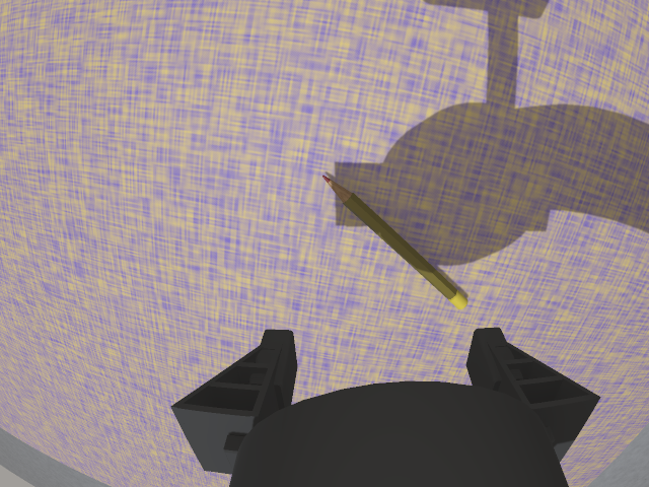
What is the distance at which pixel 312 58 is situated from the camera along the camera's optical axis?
0.576 ft

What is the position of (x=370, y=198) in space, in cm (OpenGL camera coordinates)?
(2.5, 2.5, -20.4)

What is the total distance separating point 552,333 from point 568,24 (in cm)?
20.3

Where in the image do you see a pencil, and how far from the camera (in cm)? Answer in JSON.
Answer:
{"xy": [398, 244], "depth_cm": 20.5}

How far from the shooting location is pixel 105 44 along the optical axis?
0.588 ft

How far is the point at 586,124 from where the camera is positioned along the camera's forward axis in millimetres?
169

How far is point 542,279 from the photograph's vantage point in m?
0.21

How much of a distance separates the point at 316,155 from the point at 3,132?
247 mm

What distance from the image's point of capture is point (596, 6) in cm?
13.9

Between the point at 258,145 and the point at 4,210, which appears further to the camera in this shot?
the point at 4,210

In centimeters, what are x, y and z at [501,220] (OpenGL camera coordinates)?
(10.1, 1.3, -20.0)

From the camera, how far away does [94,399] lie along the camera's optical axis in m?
0.33

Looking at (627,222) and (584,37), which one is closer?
(584,37)

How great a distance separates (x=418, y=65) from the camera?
17.1cm

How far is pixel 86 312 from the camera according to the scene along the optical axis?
0.27m

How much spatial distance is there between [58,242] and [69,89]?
117 mm

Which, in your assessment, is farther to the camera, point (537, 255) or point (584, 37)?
point (537, 255)

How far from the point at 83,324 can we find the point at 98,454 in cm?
25.6
